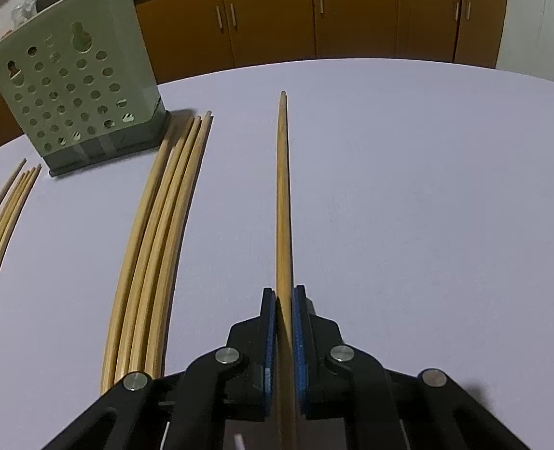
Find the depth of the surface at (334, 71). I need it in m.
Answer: 0.296
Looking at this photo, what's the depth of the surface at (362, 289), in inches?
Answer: 5.4
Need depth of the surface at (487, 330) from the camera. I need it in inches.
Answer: 4.4
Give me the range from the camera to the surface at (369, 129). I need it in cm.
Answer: 21.8
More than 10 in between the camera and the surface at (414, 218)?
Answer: Nope
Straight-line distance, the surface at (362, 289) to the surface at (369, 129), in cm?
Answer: 13.8
